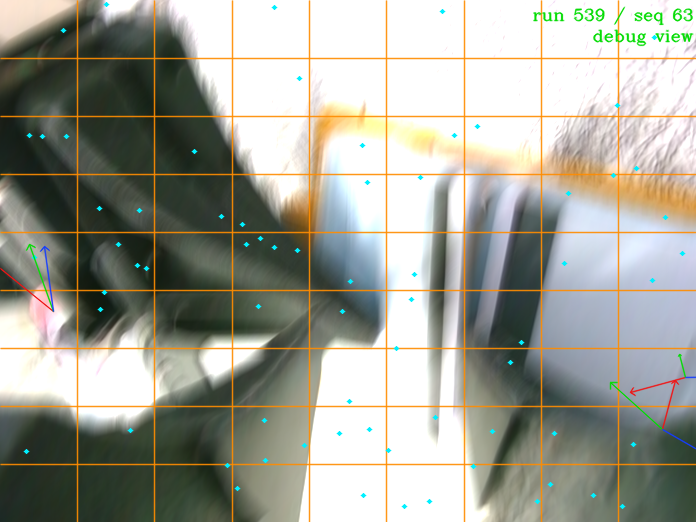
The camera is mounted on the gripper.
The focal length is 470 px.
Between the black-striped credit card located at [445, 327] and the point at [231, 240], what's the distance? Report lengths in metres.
0.071

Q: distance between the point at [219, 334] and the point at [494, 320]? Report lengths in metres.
0.102

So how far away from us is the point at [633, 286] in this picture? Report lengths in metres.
0.103

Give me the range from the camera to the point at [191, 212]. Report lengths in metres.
0.139

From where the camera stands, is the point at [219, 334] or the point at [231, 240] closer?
point at [231, 240]

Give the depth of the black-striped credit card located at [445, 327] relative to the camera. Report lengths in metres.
0.145

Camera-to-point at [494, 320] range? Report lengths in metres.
0.134

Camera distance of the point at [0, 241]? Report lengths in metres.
0.139

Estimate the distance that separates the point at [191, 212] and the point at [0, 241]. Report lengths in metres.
0.053

